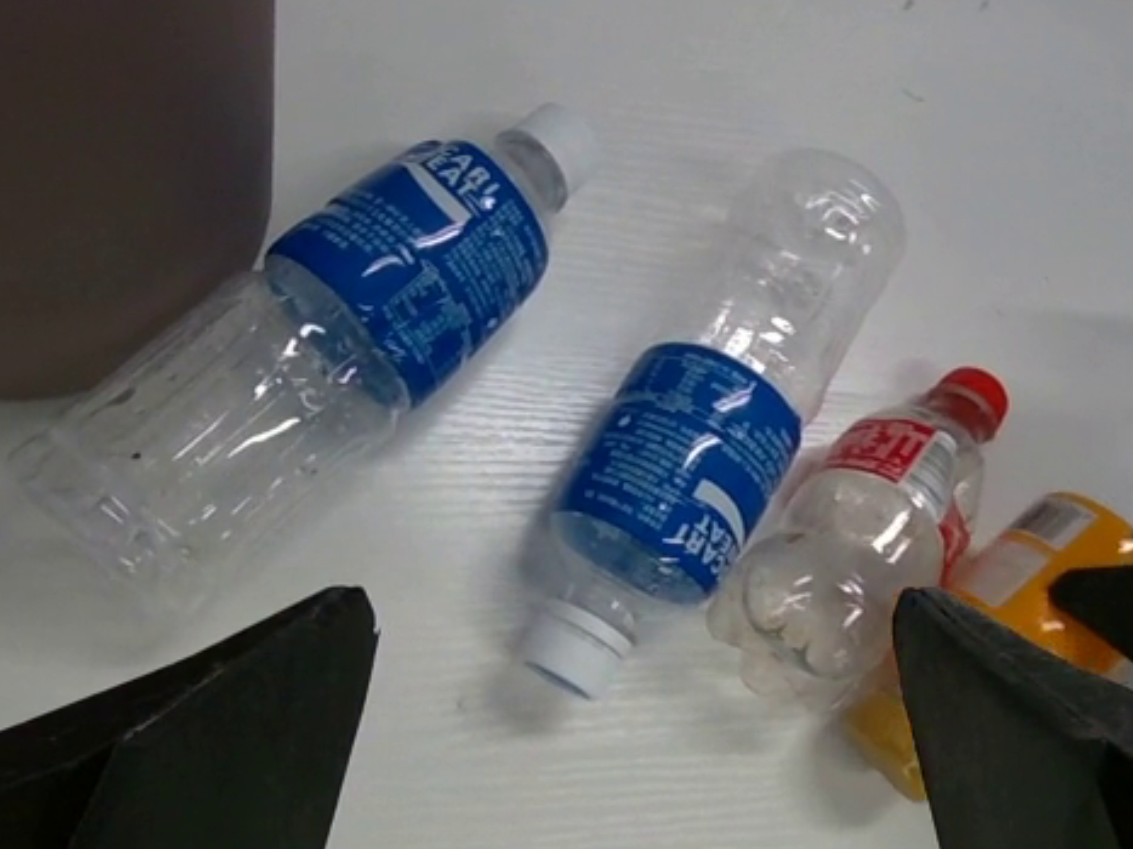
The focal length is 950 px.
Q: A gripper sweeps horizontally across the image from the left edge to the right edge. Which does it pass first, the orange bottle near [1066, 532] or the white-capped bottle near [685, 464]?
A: The white-capped bottle.
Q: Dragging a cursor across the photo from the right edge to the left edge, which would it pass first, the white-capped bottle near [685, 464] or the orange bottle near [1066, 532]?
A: The orange bottle.
